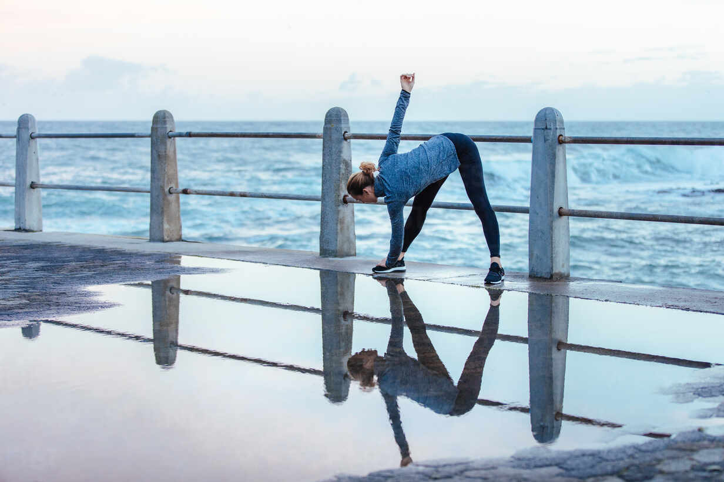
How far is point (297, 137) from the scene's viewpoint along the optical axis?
8.12m

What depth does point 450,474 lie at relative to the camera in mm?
2652

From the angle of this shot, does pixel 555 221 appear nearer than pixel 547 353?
No

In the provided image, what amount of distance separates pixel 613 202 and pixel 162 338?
33148 millimetres

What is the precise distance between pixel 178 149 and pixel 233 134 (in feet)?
189

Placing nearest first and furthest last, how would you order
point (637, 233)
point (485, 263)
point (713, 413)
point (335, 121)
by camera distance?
1. point (713, 413)
2. point (335, 121)
3. point (485, 263)
4. point (637, 233)

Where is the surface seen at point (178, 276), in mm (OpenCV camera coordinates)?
(-1453, 279, 6746)

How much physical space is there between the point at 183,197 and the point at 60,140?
43705 millimetres

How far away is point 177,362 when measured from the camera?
4062mm

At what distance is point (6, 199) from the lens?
34594 mm

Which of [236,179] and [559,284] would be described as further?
[236,179]

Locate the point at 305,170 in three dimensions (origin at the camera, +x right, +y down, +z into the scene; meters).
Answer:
(-3.09, -3.88, 46.88)

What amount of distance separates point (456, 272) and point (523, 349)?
8.69 ft

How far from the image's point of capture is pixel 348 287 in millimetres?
6164

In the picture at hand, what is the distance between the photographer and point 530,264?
647 cm

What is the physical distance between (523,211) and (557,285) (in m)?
0.84

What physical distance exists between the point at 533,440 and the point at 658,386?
3.03ft

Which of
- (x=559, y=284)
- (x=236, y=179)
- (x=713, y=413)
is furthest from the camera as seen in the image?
(x=236, y=179)

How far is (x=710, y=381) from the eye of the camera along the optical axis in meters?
3.66

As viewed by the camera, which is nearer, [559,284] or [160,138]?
[559,284]

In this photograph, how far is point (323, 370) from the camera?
3943mm

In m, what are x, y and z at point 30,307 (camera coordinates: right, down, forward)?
(-2.10, 0.42, 5.40)

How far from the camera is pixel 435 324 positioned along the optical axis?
491cm
